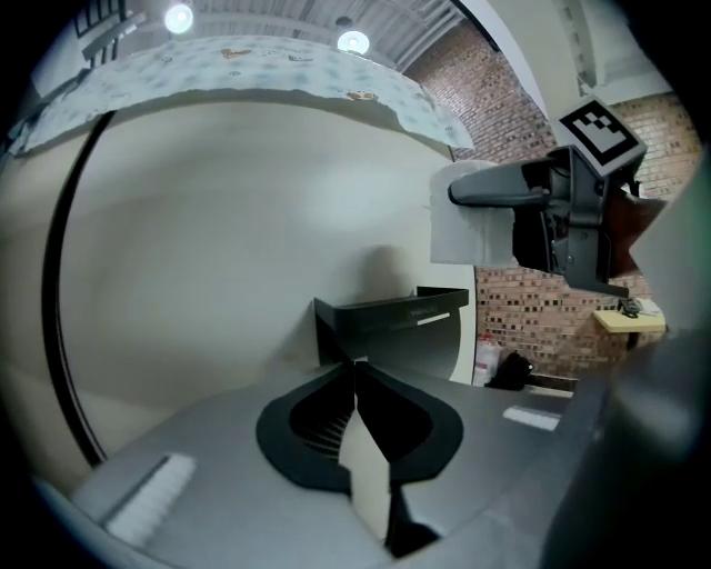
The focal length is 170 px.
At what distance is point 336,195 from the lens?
23.8 cm

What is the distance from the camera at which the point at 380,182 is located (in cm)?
27.5

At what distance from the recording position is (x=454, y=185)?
0.127 m

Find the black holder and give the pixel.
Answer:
[391,325]

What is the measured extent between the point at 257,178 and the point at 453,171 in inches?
9.53

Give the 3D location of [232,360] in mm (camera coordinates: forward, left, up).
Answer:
(171, 154, -99)

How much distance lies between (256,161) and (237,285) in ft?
0.579

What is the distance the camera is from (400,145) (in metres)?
0.308

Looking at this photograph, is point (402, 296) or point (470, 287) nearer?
point (402, 296)

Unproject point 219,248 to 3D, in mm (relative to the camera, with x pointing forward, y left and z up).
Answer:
(169, 167, 41)

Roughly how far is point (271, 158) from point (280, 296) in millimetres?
202

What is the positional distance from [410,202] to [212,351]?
1.309ft

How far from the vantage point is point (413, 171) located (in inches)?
12.45

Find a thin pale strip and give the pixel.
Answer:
(432, 319)

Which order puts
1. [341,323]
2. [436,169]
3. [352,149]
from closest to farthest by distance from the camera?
1. [341,323]
2. [352,149]
3. [436,169]

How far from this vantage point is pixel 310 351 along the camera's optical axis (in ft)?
0.701

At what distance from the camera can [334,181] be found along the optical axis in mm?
238

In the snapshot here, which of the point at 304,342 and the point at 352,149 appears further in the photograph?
the point at 352,149

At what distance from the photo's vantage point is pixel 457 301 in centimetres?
17.5
